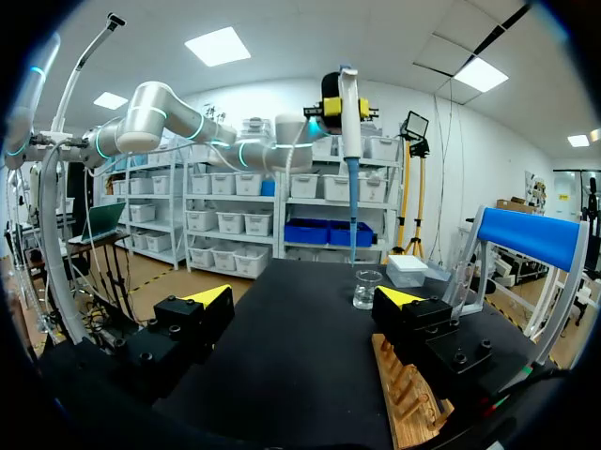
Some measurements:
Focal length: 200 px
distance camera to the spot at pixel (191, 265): 212.3 centimetres.
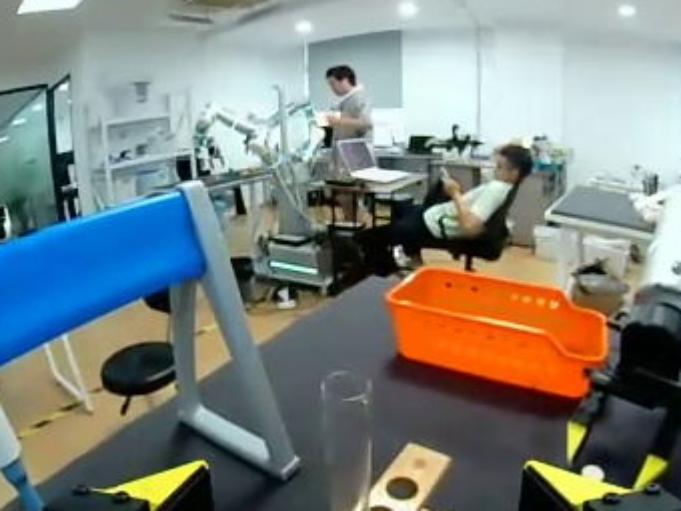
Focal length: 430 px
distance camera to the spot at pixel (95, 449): 39.0 centimetres.
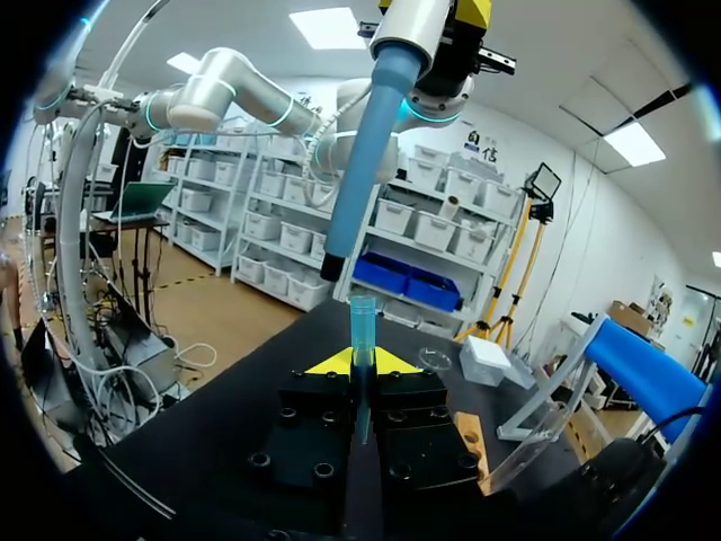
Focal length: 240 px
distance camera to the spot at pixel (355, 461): 22.2 centimetres.
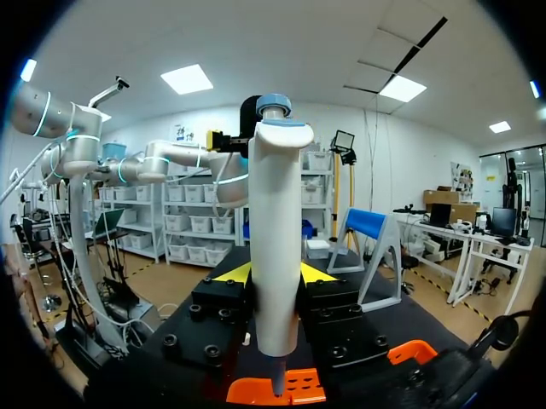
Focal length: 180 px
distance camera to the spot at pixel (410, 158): 264.9 centimetres.
